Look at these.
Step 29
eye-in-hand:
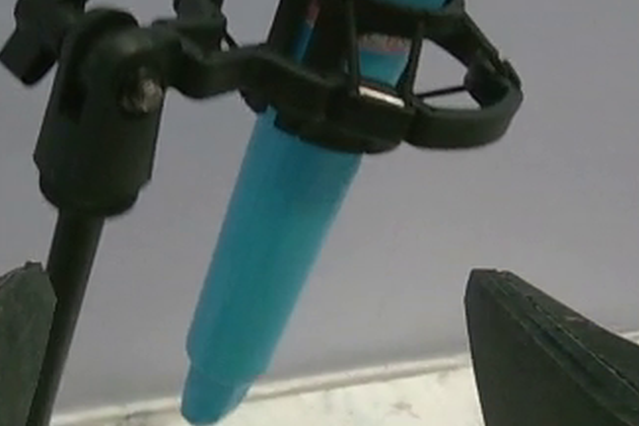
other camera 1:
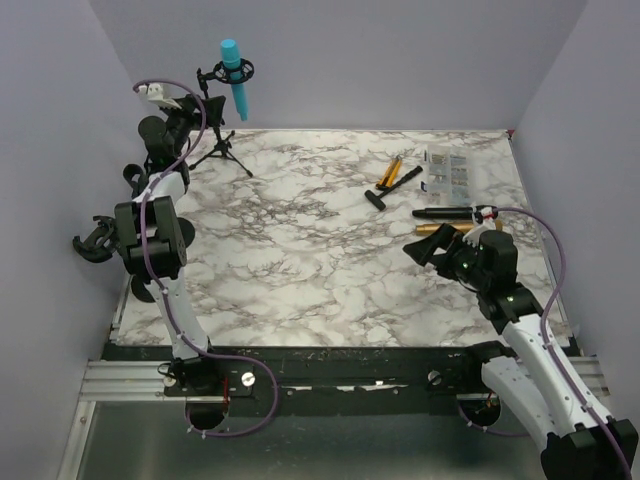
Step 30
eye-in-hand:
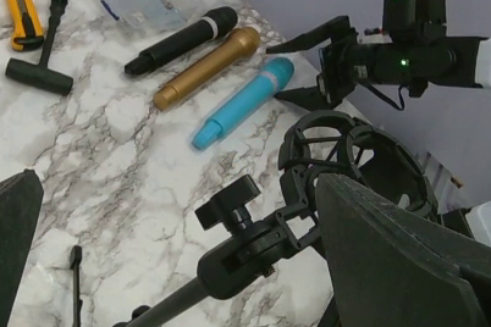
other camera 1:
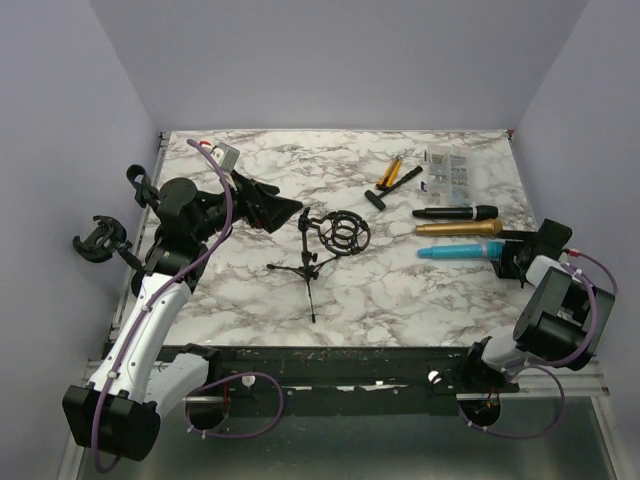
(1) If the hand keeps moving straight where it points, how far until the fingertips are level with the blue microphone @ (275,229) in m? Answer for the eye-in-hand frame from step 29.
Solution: approximately 0.059 meters
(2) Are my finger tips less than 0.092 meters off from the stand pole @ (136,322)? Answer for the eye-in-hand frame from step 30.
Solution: nope
